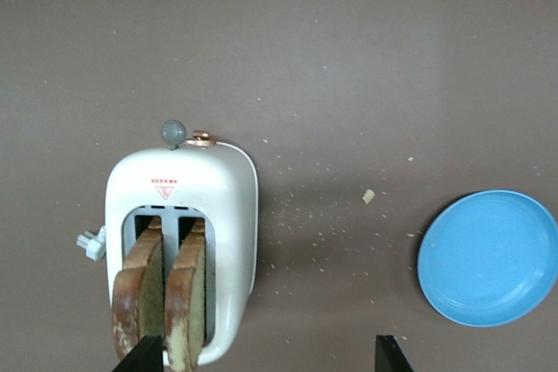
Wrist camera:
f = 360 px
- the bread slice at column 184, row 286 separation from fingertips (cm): 14
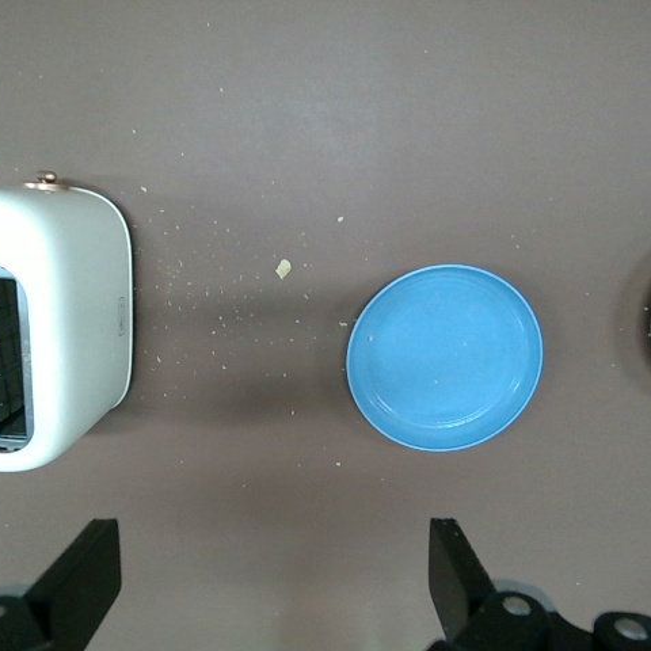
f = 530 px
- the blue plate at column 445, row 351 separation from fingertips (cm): 41
